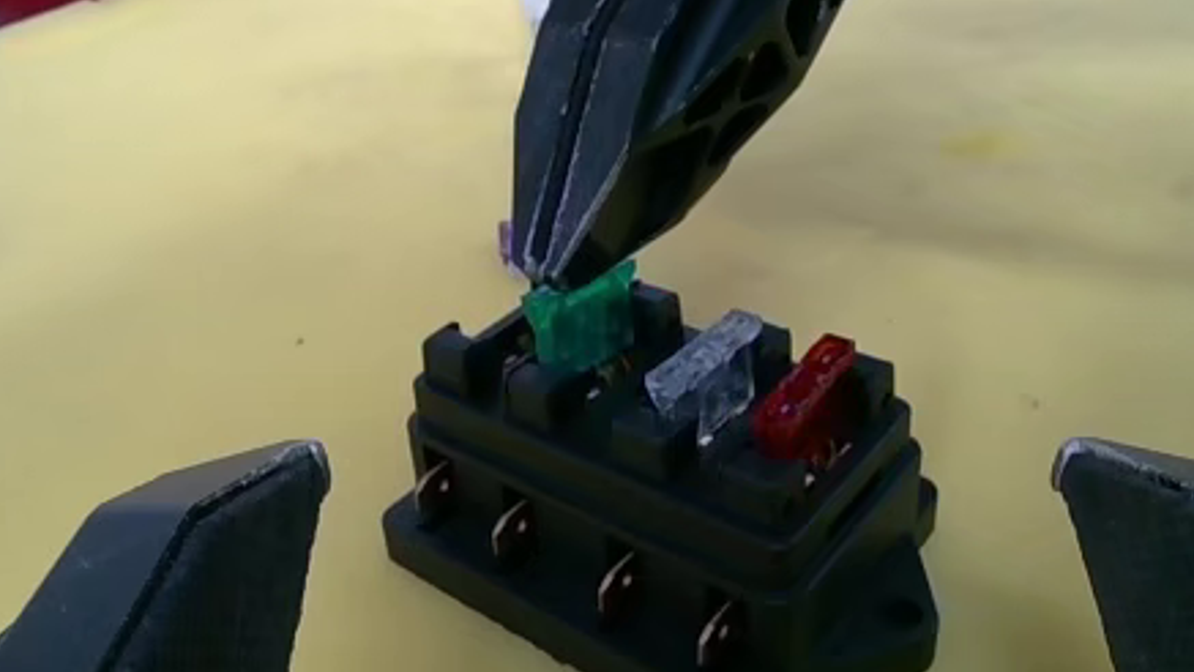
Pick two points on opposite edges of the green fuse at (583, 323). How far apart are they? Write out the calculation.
Actual size ≈ 1.3 cm
Edges: (535, 338), (629, 309)
Size in pixels = √((629 - 535)² + (338 - 309)²) = 98 px
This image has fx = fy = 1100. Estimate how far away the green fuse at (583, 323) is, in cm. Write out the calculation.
Depth = focal length · actual size / size in pixels = 1100 · 1.3 / 98 = 14.6 cm
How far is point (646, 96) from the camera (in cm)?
12.8
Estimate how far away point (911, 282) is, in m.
0.214
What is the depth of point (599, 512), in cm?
13.7
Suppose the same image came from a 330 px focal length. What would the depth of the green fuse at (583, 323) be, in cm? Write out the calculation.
Depth = focal length · actual size / size in pixels = 330 · 1.3 / 98 = 4.4 cm
